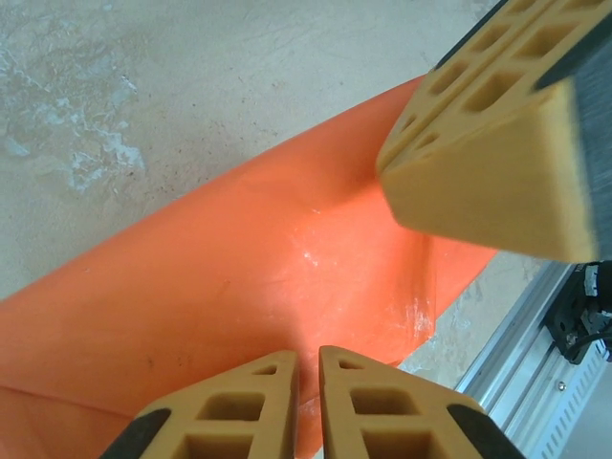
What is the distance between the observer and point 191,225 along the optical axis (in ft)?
0.28

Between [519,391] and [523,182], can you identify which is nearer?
[523,182]

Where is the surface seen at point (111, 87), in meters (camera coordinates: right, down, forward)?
(-0.113, -0.083, 0.219)

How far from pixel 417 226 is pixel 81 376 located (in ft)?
0.26

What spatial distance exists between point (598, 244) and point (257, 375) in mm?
70

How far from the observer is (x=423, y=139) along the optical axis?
7.9cm

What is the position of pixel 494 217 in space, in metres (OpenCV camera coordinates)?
(0.038, -0.002, 0.073)

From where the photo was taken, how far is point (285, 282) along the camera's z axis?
93 millimetres

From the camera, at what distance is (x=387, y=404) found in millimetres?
72

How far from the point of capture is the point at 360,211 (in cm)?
10.5

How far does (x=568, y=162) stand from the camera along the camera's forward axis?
6.1 cm

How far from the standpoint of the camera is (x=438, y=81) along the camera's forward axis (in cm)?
9.2

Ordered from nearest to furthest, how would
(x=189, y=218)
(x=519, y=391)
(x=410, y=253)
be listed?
(x=189, y=218) < (x=410, y=253) < (x=519, y=391)

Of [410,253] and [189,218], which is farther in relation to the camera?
[410,253]

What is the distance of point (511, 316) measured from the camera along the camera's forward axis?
37.5 cm

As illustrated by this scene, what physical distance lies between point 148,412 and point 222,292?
0.03 metres

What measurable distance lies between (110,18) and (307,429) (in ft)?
0.81

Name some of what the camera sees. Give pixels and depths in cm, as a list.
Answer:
- thin bright orange paper sheet (220, 287): 8.5 cm
